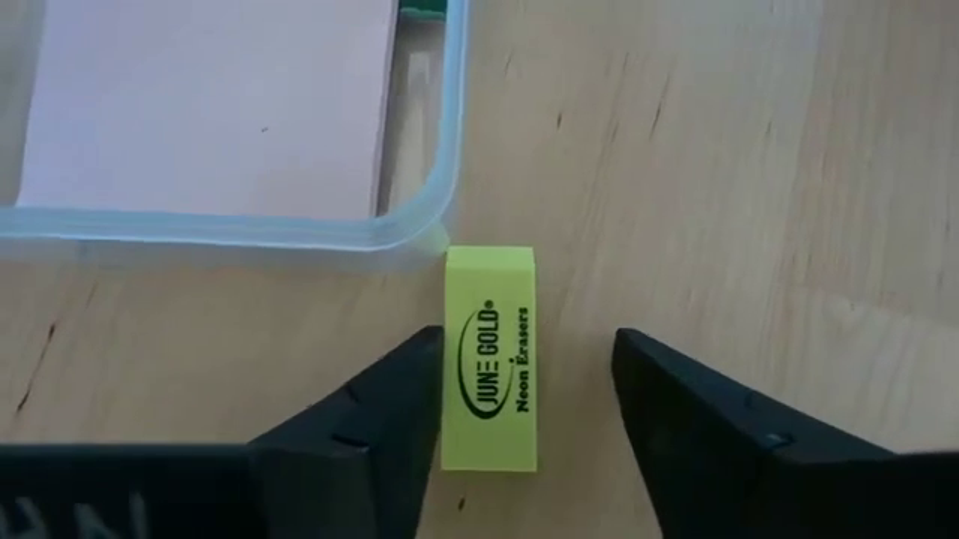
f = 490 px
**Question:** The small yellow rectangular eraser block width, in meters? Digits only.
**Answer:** 0.019

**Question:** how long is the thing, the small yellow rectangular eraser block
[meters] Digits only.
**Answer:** 0.047

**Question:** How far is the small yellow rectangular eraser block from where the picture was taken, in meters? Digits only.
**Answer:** 0.099

